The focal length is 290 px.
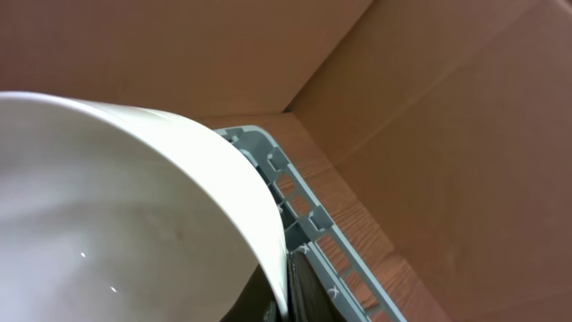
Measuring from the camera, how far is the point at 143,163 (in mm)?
115

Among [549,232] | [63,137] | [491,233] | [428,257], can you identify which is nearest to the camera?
[63,137]

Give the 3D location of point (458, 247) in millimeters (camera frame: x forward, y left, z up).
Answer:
(498, -302, -152)

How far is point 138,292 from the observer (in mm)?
127

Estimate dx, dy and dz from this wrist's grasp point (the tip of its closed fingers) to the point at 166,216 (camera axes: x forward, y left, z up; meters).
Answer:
(0.030, 0.050, 0.010)

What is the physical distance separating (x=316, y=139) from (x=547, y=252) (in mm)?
412

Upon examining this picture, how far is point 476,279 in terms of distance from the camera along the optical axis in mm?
492

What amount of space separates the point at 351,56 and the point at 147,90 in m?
0.348

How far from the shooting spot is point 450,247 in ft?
1.658

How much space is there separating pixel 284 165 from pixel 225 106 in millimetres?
178

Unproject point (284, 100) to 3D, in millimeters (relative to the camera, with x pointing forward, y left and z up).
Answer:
(578, -2, 117)

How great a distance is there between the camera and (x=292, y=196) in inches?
14.48

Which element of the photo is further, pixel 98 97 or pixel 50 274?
pixel 98 97

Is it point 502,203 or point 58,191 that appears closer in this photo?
point 58,191

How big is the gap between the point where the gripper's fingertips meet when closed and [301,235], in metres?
0.285

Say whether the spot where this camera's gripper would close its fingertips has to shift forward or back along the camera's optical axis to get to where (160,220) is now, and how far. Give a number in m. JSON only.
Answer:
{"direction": "forward", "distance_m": 0.031}

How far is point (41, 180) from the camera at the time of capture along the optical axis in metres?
0.105

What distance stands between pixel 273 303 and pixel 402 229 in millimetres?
545

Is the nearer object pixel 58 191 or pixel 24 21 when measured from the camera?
pixel 58 191

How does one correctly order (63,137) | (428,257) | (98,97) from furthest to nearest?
(428,257) > (98,97) > (63,137)

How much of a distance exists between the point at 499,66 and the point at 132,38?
1.558ft

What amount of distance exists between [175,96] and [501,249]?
1.814 feet

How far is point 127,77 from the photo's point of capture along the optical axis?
1.089ft

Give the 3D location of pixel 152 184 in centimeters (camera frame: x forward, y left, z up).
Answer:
(12.0, 5.4, -1.0)

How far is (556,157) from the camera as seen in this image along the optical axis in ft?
1.298

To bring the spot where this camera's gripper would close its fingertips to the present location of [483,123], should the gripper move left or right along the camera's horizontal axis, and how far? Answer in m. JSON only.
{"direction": "right", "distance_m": 0.302}

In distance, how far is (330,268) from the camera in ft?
1.162
